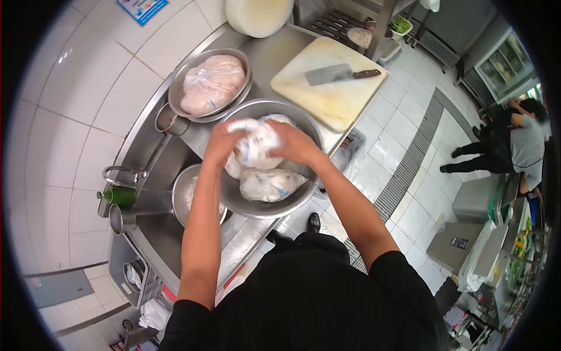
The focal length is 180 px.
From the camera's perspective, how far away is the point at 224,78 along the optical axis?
52.0 centimetres

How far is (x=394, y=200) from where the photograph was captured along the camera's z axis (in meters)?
1.354

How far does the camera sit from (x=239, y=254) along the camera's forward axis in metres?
0.605

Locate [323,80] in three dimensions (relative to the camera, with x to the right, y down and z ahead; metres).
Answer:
(0.158, -0.379, 0.591)

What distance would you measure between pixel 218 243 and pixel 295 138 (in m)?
0.295

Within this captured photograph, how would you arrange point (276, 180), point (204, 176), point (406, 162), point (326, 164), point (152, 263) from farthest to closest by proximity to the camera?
point (406, 162), point (152, 263), point (276, 180), point (326, 164), point (204, 176)

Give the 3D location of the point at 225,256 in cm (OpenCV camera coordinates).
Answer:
(-20.9, 27.8, 60.5)

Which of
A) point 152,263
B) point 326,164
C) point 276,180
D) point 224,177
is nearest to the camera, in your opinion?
point 326,164

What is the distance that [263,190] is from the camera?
21.24 inches

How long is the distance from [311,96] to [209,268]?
60.4cm

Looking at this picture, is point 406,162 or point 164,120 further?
point 406,162

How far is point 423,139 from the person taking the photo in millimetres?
1365

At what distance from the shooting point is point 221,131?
1.237 feet

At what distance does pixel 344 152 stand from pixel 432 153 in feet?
3.524

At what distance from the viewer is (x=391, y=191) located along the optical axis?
134.5cm

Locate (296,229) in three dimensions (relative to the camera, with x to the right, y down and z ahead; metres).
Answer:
(0.117, 0.388, 1.411)

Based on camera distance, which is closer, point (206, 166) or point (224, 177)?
point (206, 166)

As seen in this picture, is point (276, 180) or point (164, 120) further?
point (164, 120)

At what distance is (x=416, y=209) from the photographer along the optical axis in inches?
50.25

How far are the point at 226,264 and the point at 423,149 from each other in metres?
1.880

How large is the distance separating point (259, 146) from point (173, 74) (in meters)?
0.564

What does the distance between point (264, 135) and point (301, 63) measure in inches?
16.64

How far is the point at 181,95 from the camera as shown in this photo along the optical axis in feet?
1.922
